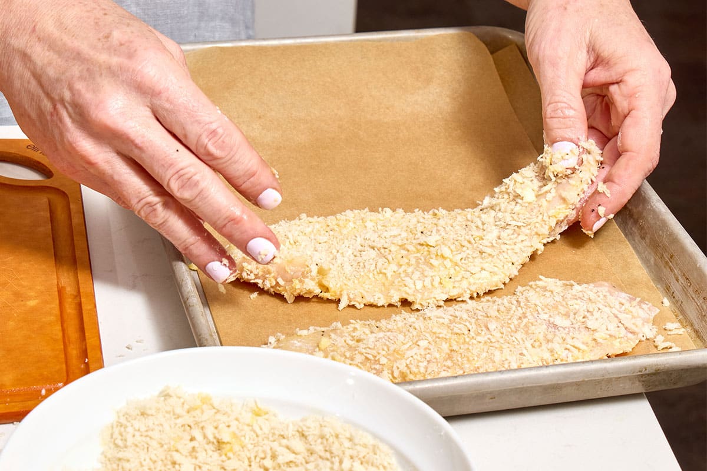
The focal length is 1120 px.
Compute the depth of the beige parchment liner at 392,156 in camera coordinates.
A: 21.8 centimeters
B: 68.5 centimeters
C: 38.7 centimeters
D: 121.5 centimeters
B: 68.5 centimeters
Please estimate the real-world length of the breaded chicken cutlet at 487,332, taking its longest visible dimension.
A: 18.7 centimeters
B: 28.8 centimeters
A: 18.7 centimeters
